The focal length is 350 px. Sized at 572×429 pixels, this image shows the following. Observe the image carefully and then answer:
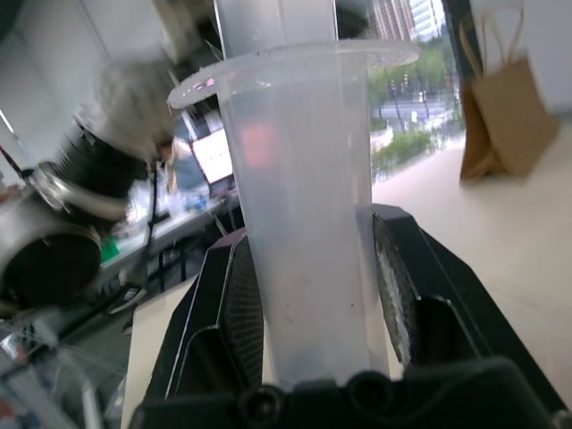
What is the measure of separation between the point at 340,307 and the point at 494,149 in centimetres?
52.6

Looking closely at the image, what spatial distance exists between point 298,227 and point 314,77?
0.034 m

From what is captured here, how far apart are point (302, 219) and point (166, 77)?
18.8cm

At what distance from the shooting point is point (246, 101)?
7.9cm

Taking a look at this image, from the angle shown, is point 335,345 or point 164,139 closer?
point 335,345

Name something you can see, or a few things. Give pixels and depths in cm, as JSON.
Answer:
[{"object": "barrel", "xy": [304, 223], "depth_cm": 8.3}]

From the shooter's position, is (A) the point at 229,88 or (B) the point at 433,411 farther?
(A) the point at 229,88

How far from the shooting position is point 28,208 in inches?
9.47

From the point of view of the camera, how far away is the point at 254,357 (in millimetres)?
75

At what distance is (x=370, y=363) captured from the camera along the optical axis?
96 mm

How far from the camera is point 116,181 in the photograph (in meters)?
0.257

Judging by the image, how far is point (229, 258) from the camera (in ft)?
0.261

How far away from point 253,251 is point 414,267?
0.128ft

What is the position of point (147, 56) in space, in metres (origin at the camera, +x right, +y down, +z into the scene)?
(-0.087, -0.102, 0.226)

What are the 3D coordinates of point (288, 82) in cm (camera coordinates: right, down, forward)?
(0.2, -2.9, 7.6)

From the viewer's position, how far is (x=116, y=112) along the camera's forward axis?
0.746ft

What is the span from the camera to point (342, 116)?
80 mm

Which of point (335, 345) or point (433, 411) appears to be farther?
point (335, 345)
